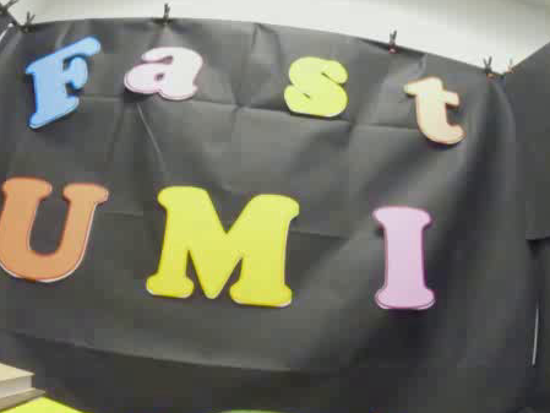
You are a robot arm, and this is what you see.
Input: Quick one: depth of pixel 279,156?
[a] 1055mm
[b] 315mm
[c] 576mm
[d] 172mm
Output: [a] 1055mm
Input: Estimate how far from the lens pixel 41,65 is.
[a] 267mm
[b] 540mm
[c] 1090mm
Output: [c] 1090mm
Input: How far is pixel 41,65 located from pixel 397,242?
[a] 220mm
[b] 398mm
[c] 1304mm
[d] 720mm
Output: [c] 1304mm
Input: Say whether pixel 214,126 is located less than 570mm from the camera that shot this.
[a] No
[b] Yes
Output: [a] No
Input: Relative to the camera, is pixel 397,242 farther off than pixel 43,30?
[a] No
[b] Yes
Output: [a] No
